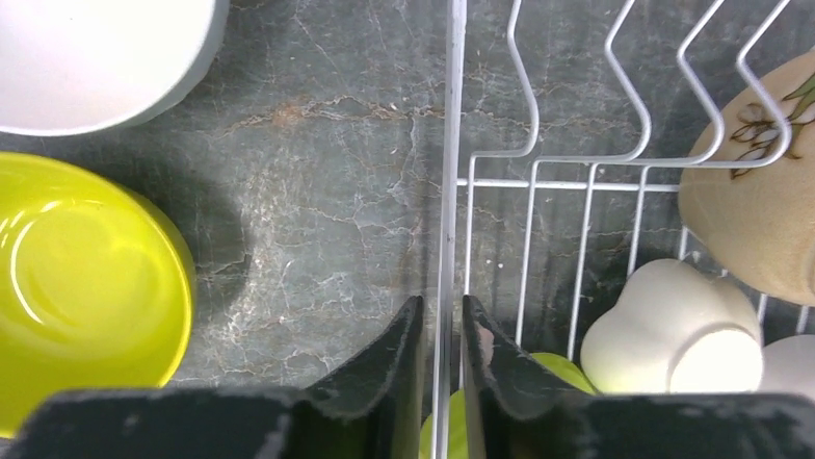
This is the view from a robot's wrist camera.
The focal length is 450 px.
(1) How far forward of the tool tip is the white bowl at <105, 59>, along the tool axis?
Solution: Around 4.1 in to go.
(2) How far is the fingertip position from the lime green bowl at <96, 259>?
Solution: Around 6.8 in to the lime green bowl at <96, 259>.
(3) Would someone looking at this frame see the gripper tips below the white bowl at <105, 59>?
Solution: Yes.
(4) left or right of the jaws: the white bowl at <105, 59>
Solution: Left, no doubt.
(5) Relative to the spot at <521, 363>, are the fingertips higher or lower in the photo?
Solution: The fingertips are higher in the photo.
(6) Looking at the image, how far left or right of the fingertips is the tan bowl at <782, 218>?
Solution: 5.1 in right, roughly.
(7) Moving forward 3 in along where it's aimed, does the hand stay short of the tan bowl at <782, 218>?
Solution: no
